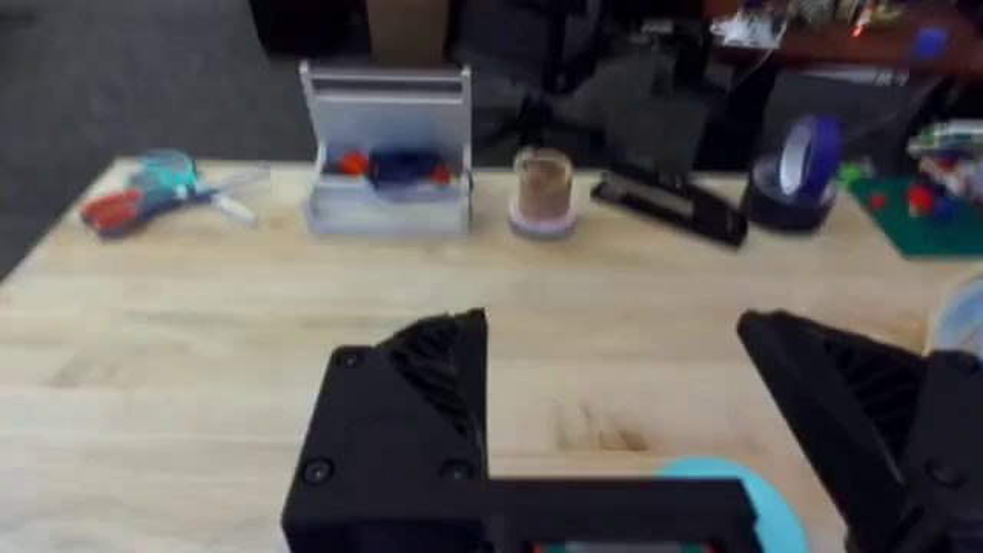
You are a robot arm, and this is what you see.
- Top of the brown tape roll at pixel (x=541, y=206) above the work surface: 7.3 centimeters
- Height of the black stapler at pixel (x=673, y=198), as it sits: 4.9 centimeters
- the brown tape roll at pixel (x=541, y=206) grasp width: 5.7 centimeters
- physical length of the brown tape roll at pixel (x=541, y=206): 9.8 centimeters
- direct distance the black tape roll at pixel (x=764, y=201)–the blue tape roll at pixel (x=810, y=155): 6.5 centimeters
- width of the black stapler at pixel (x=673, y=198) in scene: 5.7 centimeters
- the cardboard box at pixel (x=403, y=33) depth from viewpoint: 274.1 centimeters
